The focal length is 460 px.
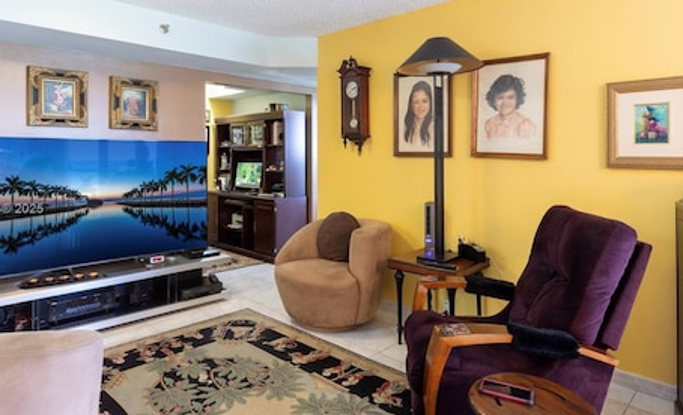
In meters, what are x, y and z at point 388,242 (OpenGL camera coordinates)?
(0.37, -0.28, -3.61)

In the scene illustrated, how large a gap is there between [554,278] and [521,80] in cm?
140

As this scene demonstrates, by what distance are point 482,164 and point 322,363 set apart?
5.68 feet

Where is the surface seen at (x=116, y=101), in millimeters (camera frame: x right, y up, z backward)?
(-2042, 961, -4144)

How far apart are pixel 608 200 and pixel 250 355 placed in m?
2.41

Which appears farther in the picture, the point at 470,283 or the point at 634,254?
the point at 470,283

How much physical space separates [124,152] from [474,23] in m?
2.92

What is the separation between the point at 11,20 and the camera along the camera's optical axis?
2.98 m

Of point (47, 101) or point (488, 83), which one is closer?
point (488, 83)

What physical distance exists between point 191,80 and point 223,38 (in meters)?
0.79

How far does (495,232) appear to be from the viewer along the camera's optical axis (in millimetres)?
3211

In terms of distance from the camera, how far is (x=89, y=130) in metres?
4.01

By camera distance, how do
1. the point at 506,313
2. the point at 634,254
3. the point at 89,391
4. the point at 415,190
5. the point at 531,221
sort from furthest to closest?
the point at 415,190 > the point at 531,221 > the point at 506,313 > the point at 634,254 > the point at 89,391

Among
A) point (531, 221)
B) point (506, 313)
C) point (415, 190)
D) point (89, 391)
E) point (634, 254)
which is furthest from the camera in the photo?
point (415, 190)

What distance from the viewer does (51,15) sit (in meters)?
3.13

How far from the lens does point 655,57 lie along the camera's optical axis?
2.52 meters

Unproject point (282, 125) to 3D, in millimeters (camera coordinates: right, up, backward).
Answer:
(-751, 1030, -5788)

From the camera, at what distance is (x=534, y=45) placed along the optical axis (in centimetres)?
295

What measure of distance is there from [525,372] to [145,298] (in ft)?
10.1

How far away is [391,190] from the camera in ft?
12.5

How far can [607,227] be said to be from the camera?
1.92 meters

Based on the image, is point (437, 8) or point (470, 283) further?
point (437, 8)

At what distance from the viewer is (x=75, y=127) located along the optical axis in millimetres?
3929
